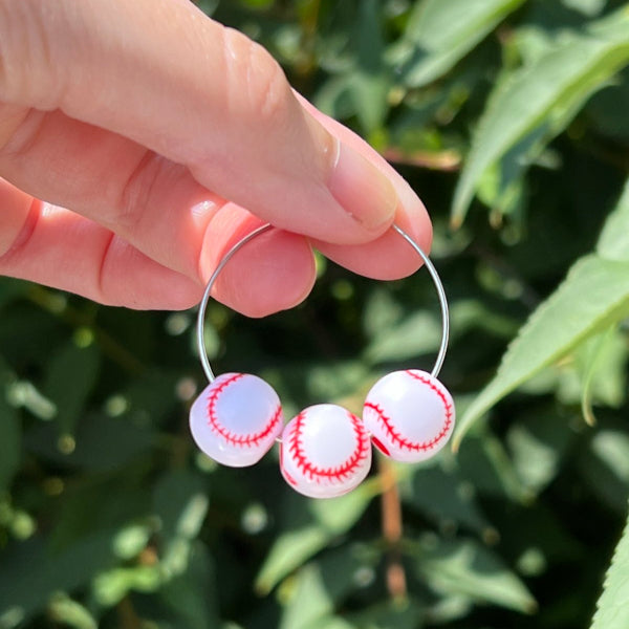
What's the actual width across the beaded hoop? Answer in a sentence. The true width of the beaded hoop is 3 cm.
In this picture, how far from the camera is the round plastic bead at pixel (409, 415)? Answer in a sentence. Seen from the camera, the round plastic bead at pixel (409, 415) lies at a depth of 21 cm.
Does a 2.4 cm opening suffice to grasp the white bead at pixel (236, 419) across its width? Yes
